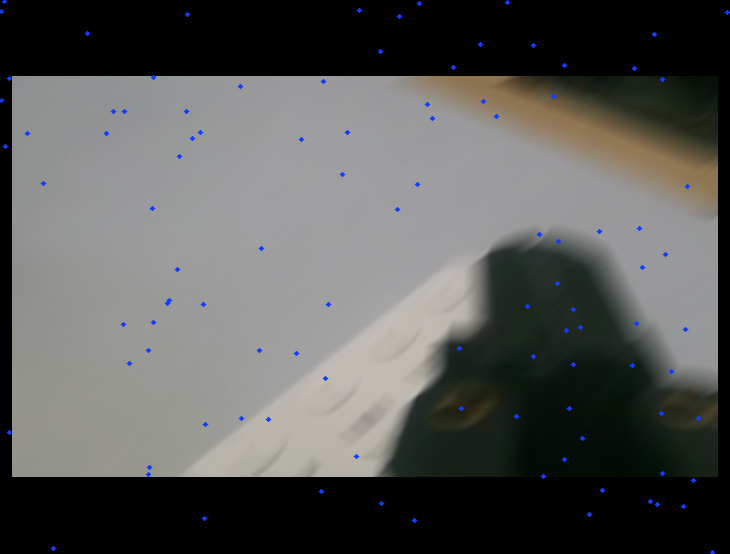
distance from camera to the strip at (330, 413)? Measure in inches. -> 12.1
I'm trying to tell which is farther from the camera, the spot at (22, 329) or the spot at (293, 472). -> spot at (22, 329)
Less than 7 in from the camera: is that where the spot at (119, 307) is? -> No
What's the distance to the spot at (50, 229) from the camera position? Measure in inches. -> 17.8
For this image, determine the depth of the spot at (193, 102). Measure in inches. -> 22.7
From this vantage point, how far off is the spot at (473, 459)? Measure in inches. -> 2.5
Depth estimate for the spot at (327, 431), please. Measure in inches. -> 11.8
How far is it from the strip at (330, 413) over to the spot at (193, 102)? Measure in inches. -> 14.1
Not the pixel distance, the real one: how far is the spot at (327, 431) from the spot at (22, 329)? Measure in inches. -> 7.5
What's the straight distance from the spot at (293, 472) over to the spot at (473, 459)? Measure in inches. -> 9.3
